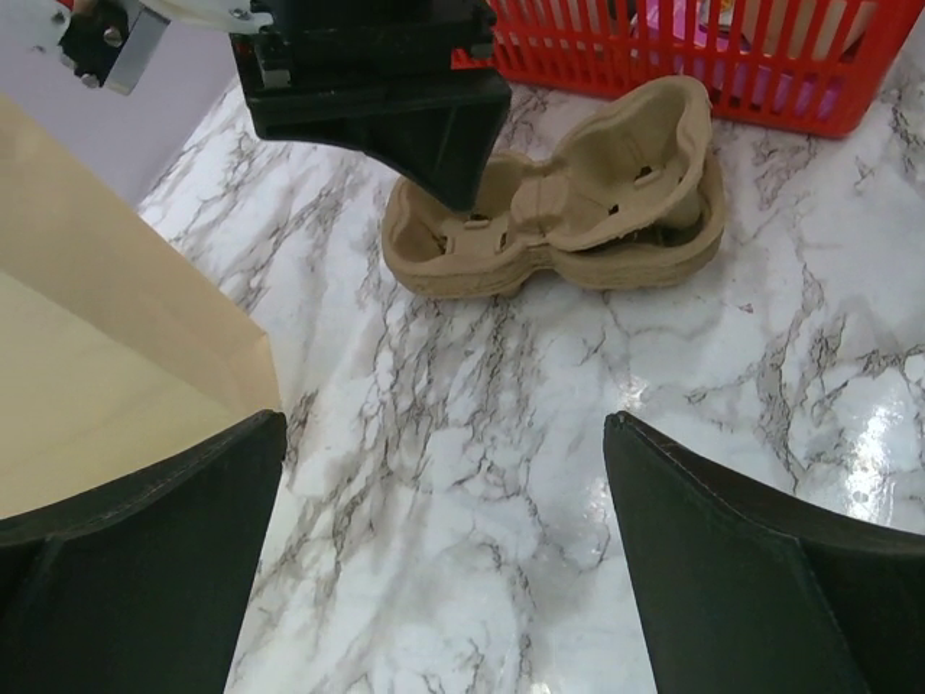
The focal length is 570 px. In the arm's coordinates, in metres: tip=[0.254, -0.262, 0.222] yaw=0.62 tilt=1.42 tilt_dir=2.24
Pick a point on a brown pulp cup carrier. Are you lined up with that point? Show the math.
Brown pulp cup carrier: at (643, 217)
Going straight down, the gripper lands at: (560, 567)
Error right in the image ≈ 0.073 m
Error up in the image ≈ 0.166 m
Image right, in the arm's axes = (cos(yaw), sin(yaw)) = (cos(0.62), sin(0.62)) = (0.814, 0.581)
Image up, in the arm's axes = (-sin(yaw), cos(yaw)) = (-0.581, 0.814)
Move = error right × image right + error up × image up = 0.073 × (0.814, 0.581) + 0.166 × (-0.581, 0.814) = (-0.037, 0.178) m
Goal = tip + move = (0.254, -0.262) + (-0.037, 0.178) = (0.217, -0.084) m
Length of the move = √((-0.037)² + 0.178²) = 0.182 m
Lined up (within 0.02 m)? 0.182 ≥ 0.02, so no
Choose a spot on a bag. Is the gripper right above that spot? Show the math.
Bag: at (130, 362)
Going straight down, the gripper lands at: (560, 567)
Error right in the image ≈ -0.187 m
Error up in the image ≈ 0.082 m
Image right, in the arm's axes = (cos(yaw), sin(yaw)) = (cos(0.62), sin(0.62)) = (0.814, 0.581)
Image up, in the arm's axes = (-sin(yaw), cos(yaw)) = (-0.581, 0.814)
Move = error right × image right + error up × image up = -0.187 × (0.814, 0.581) + 0.082 × (-0.581, 0.814) = (-0.200, -0.042) m
Goal = tip + move = (0.254, -0.262) + (-0.200, -0.042) = (0.054, -0.304) m
Length of the move = √((-0.200)² + (-0.042)²) = 0.204 m
Lined up (within 0.02 m)? 0.204 ≥ 0.02, so no
